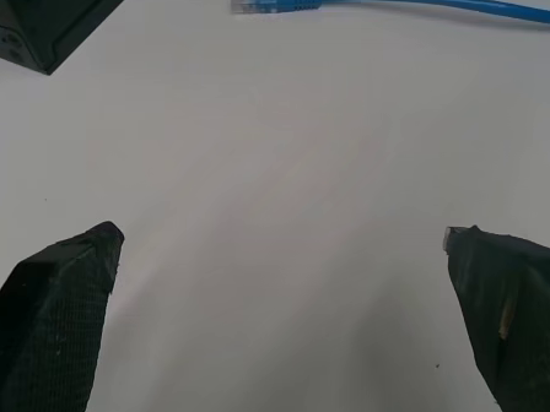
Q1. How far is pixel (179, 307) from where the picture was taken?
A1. About 15 centimeters

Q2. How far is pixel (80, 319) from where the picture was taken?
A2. About 8 centimeters

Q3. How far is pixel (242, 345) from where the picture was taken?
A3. About 15 centimeters

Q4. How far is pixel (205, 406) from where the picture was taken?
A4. About 14 centimeters

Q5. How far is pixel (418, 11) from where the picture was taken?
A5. About 22 centimeters

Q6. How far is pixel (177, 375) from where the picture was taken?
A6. About 14 centimeters

